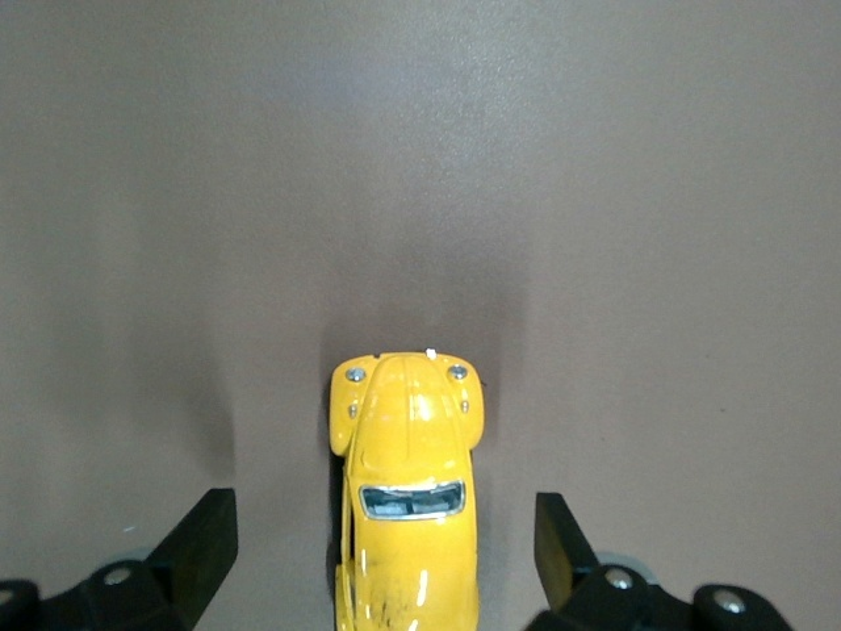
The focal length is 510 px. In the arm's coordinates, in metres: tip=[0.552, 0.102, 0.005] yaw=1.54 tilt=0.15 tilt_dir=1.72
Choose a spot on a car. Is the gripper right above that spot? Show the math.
Car: pixel (405, 500)
Where the gripper would land: (390, 502)
Error right in the image ≈ 0.002 m
Error up in the image ≈ 0.011 m
Image right, in the arm's axes = (cos(yaw), sin(yaw)) = (cos(1.54), sin(1.54)) = (0.031, 1.000)
Image up, in the arm's axes = (-sin(yaw), cos(yaw)) = (-1.000, 0.031)
Move = error right * image right + error up * image up = 0.002 * (0.031, 1.000) + 0.011 * (-1.000, 0.031) = (-0.011, 0.002) m
Goal = tip + move = (0.552, 0.102) + (-0.011, 0.002) = (0.541, 0.104) m
Distance to move = sqrt((-0.011)^2 + 0.002^2) = 0.011 m
Lined up (within 0.02 m)? 0.011 < 0.02, so yes
